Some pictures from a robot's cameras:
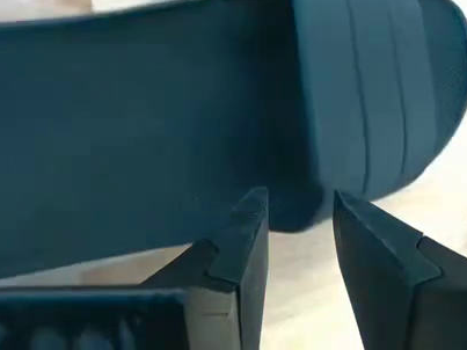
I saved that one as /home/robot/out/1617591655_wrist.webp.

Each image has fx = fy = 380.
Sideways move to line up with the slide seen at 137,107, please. 6.6 centimetres to the left to line up with the slide seen at 137,107.
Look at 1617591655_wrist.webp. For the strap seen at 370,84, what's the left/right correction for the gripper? 2.5 centimetres to the right, roughly.
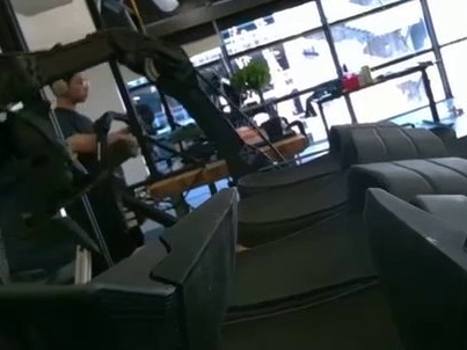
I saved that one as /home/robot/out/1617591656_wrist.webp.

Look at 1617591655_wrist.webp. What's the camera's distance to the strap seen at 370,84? Looks like 14.1 centimetres.
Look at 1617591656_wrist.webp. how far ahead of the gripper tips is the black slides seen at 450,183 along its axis 7.3 centimetres along the approach axis.
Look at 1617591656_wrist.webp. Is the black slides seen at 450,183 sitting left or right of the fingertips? right
